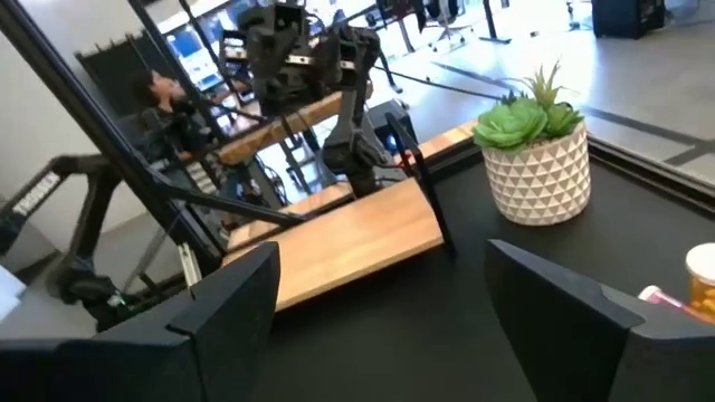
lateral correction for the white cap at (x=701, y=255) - Right.
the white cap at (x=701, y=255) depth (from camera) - 31.8 centimetres.
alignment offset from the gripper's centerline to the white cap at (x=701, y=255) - 29.5 centimetres right; 10.2 centimetres down.
